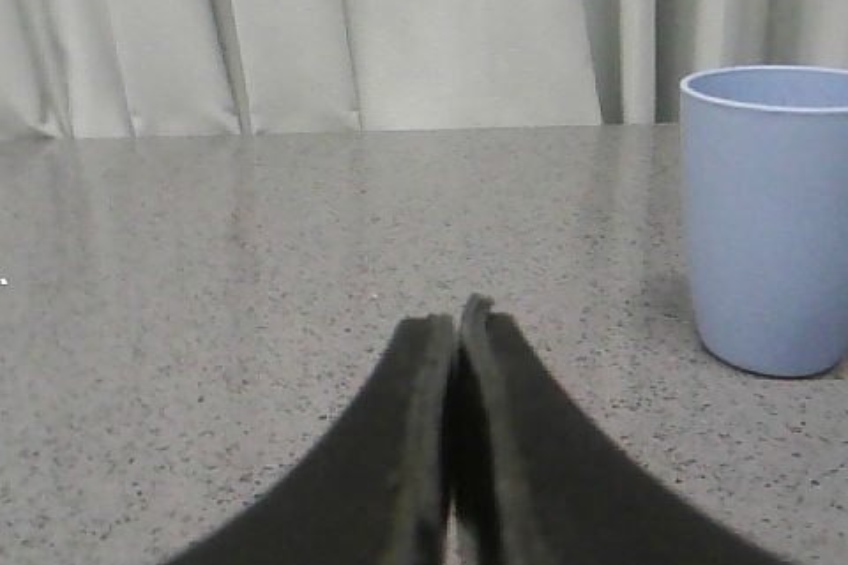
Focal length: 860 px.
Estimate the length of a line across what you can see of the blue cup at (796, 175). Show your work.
Physical size ≈ 12.1 cm
Opposite edges: (796, 66), (796, 375)
Size in pixels = 375 - 66 = 309 px
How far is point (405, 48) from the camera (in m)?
0.677
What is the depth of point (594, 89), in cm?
68.7
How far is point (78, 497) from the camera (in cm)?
27.2
